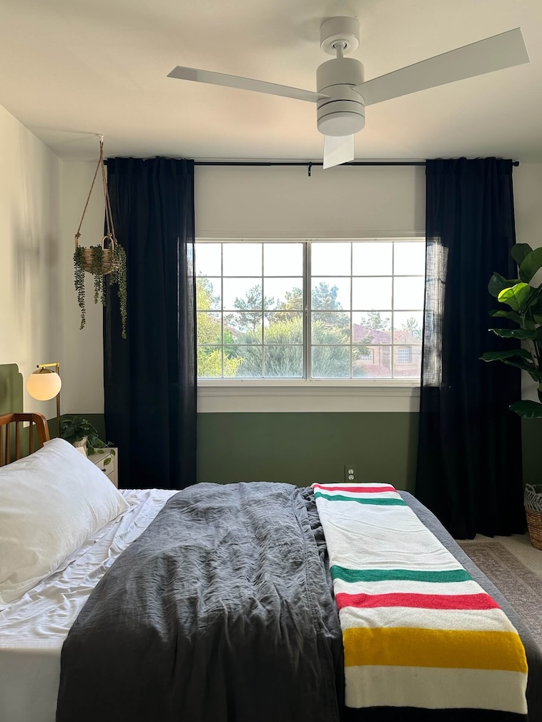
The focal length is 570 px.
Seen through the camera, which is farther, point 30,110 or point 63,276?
point 63,276

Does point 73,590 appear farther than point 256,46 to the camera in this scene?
No

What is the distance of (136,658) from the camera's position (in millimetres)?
1500

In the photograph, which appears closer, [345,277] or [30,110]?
[30,110]

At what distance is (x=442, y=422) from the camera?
159 inches

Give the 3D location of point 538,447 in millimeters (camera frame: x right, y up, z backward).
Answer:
(1979, -638, -4217)

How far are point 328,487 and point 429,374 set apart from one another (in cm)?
157

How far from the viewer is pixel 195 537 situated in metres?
2.19

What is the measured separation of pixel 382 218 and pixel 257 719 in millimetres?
3459

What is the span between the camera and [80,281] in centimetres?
363

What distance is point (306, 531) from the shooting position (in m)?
2.25

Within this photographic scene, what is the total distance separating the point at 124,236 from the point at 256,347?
4.06 feet

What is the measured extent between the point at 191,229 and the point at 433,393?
2.10 m

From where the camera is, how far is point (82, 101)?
3096 millimetres

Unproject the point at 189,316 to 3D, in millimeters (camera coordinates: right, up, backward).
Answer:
(-579, 320, -4062)

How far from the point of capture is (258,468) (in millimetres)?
4190

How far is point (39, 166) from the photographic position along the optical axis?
3.69m

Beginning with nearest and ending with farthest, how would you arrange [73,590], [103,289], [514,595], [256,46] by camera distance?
[73,590], [256,46], [514,595], [103,289]

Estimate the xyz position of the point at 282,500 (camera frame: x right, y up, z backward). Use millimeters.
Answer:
(52, -655, -2690)

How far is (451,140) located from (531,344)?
1.57 metres

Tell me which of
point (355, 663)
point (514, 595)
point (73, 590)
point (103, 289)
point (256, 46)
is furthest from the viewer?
point (103, 289)

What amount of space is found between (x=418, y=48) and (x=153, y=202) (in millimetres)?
2122

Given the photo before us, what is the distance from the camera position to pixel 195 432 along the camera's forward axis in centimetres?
409
